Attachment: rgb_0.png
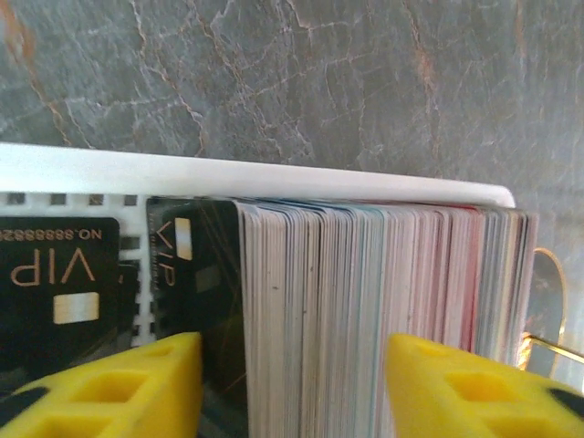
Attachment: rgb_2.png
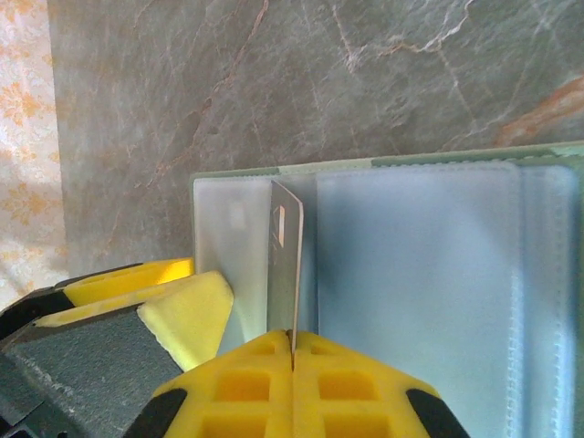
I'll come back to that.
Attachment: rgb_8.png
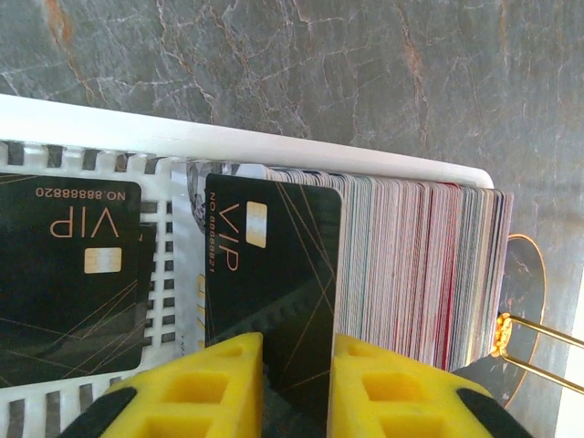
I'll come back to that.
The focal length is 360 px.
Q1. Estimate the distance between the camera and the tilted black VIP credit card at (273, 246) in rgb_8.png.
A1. 8.8 centimeters

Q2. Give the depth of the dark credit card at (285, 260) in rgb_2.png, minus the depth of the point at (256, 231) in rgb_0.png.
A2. 3.0 centimeters

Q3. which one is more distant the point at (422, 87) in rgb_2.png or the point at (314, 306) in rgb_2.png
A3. the point at (314, 306) in rgb_2.png

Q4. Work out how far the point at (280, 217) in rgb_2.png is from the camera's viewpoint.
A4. 11.1 centimeters

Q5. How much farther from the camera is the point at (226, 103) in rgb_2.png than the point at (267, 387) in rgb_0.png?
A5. 7.5 centimeters

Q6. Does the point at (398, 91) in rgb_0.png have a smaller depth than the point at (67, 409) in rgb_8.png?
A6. no

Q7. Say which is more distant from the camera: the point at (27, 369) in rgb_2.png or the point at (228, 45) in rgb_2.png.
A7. the point at (228, 45) in rgb_2.png

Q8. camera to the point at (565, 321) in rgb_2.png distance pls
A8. 6.5 centimeters

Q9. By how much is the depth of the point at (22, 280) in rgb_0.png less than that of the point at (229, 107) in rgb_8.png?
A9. 4.7 centimeters

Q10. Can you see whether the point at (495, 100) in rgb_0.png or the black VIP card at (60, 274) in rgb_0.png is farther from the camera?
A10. the point at (495, 100) in rgb_0.png

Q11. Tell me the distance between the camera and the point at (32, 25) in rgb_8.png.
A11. 10.4 centimeters

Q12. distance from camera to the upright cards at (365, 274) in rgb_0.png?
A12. 9.6 centimeters

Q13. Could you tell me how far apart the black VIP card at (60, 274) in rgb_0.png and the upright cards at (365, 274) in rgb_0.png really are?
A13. 8.5 centimeters

